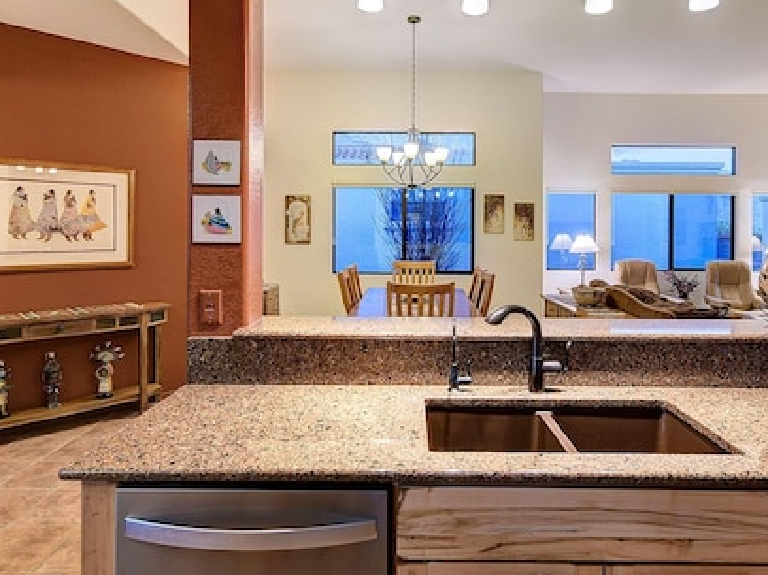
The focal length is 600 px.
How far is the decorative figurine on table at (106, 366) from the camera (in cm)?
417.6
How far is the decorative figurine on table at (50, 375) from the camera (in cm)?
395.7
